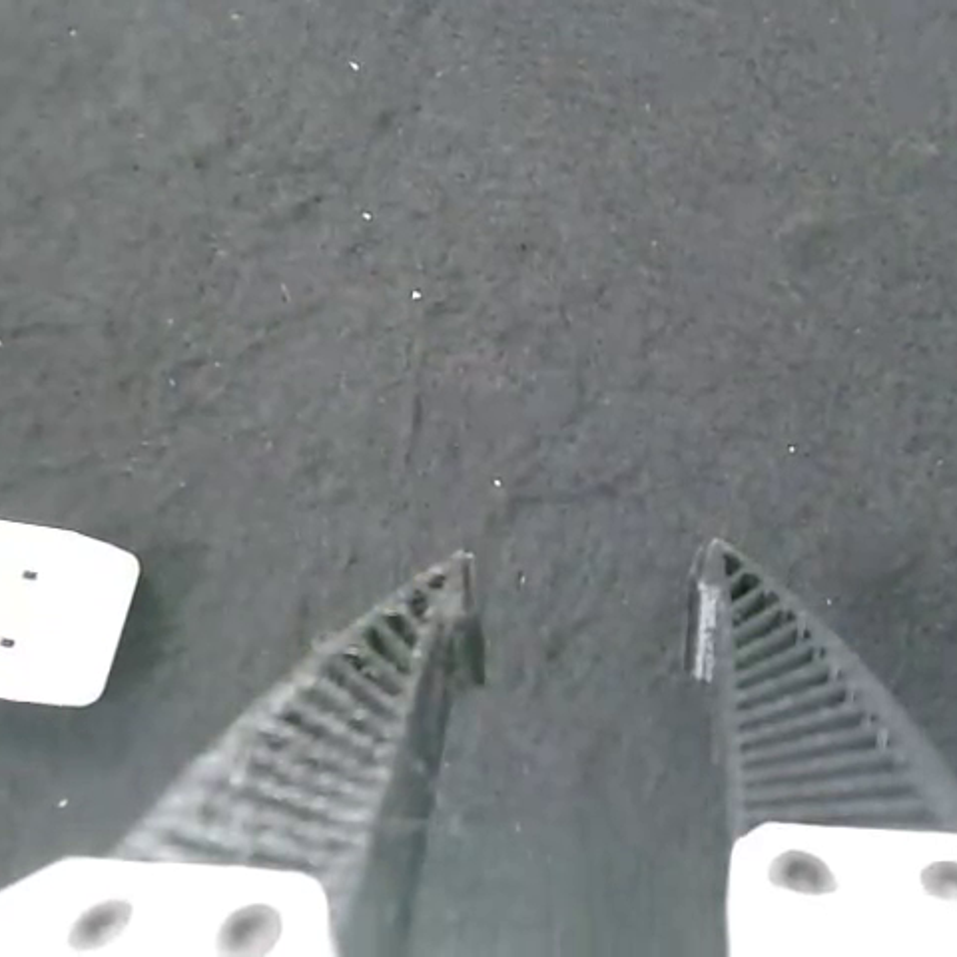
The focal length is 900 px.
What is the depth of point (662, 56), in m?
0.20
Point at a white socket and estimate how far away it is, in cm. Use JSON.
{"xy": [24, 609], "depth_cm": 15.5}
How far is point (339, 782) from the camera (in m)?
0.09
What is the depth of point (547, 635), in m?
0.17
